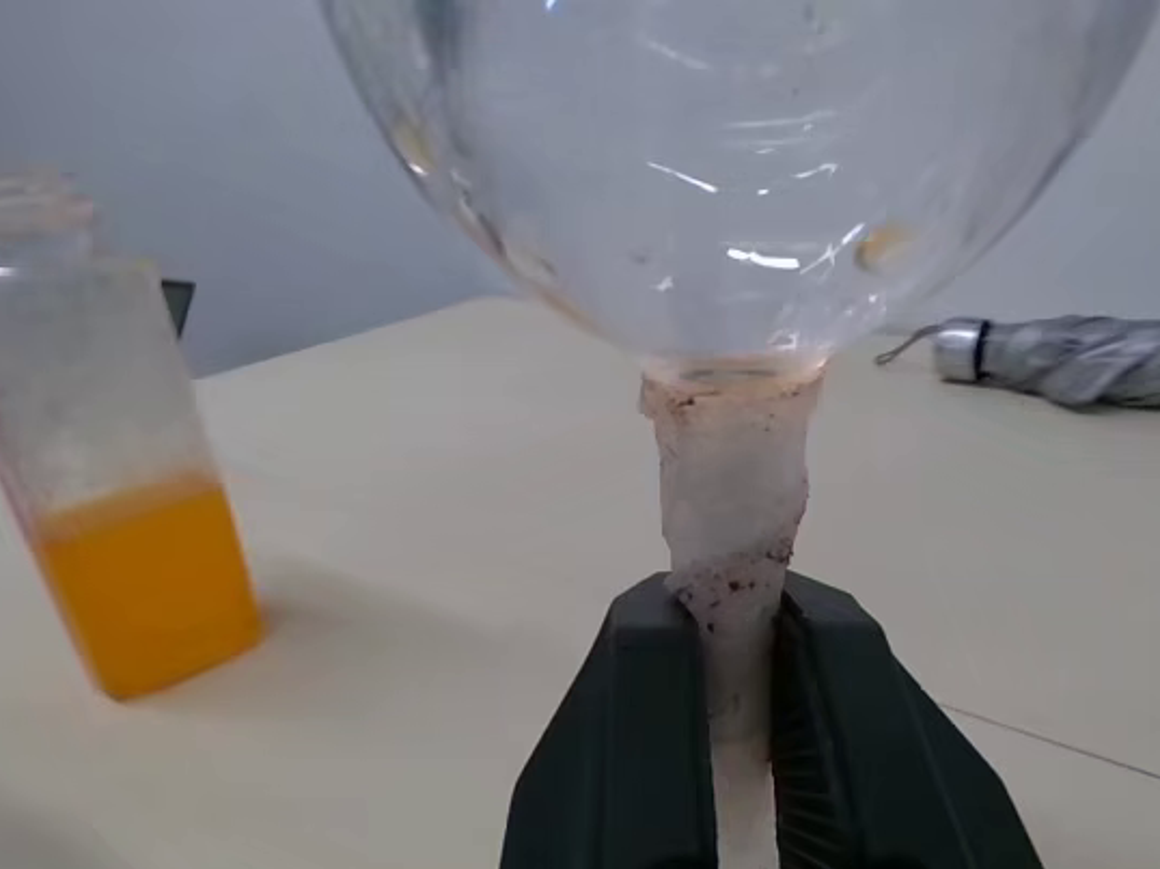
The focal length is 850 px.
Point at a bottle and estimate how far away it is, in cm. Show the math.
Location: (72, 376)
Opposite edges: (10, 176), (168, 685)
Size in the image = sqrt((168 - 10)**2 + (685 - 176)**2) = 533 px
Real size ~ 17.0 cm
Depth = focal length * real size / size in the image = 850 * 17.0 / 533 = 27.1 cm
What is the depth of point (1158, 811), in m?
0.203
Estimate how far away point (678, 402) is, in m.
0.079
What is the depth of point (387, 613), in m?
0.322
